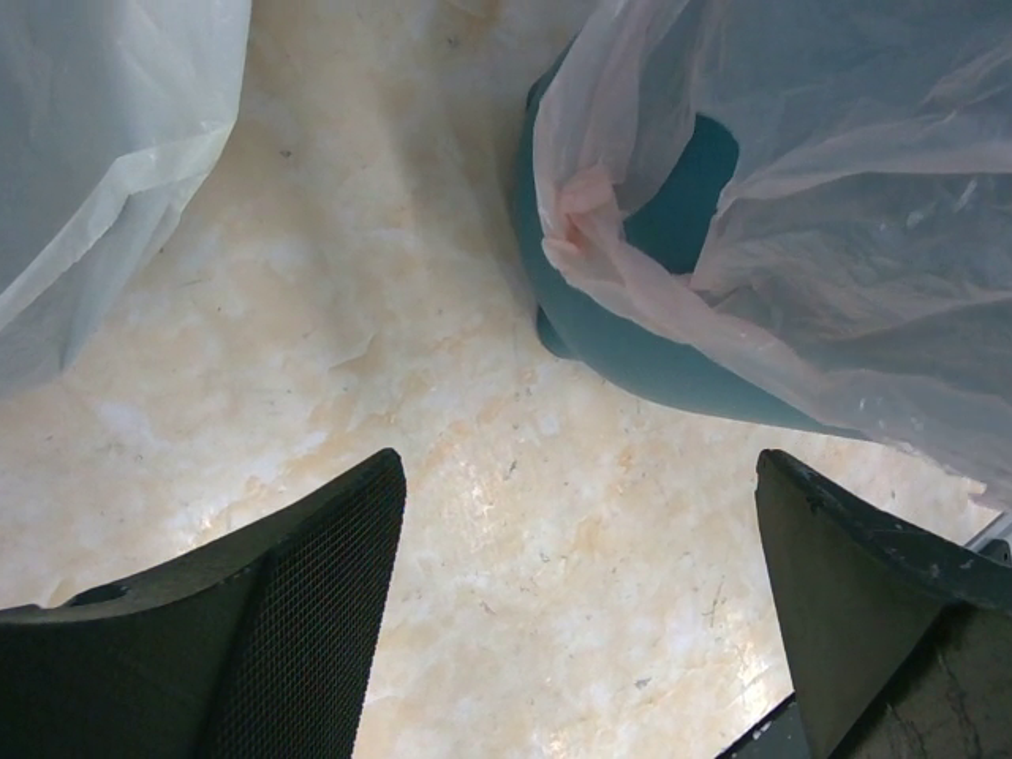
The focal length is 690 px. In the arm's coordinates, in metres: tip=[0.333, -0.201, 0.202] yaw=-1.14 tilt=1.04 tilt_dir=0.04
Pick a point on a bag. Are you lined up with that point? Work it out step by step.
Bag: pixel (68, 98)
Where the gripper would land, going straight down: (355, 440)
Error right in the image ≈ -0.097 m
Error up in the image ≈ 0.080 m
Image right, in the arm's axes = (cos(yaw), sin(yaw)) = (cos(-1.14), sin(-1.14)) = (0.418, -0.909)
Image up, in the arm's axes = (-sin(yaw), cos(yaw)) = (0.909, 0.418)
Move = error right × image right + error up × image up = -0.097 × (0.418, -0.909) + 0.080 × (0.909, 0.418) = (0.032, 0.122) m
Target = tip + move = (0.333, -0.201) + (0.032, 0.122) = (0.365, -0.079) m
Length of the move = √(0.032² + 0.122²) = 0.126 m
Lined up (within 0.02 m)? 0.126 ≥ 0.02, so no
